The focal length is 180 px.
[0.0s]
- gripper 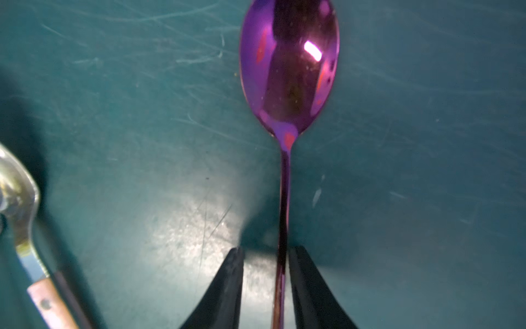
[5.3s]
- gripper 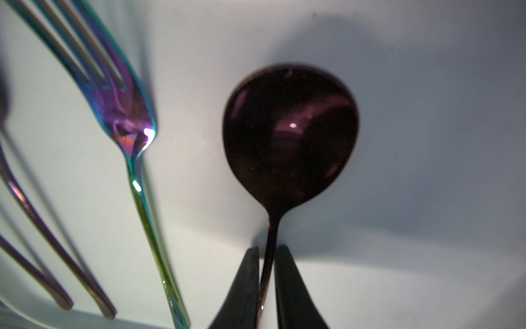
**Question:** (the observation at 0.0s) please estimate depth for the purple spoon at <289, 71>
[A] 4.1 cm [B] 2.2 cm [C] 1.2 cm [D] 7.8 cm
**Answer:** D

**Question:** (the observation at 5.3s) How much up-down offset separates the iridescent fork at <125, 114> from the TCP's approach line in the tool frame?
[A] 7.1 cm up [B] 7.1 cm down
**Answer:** A

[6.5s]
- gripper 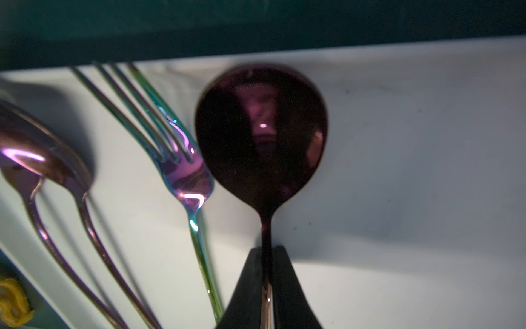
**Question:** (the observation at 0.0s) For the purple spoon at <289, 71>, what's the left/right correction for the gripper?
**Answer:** 0.6 cm right

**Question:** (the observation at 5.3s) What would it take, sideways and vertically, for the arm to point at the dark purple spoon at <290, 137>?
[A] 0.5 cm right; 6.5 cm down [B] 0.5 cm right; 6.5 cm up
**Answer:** B

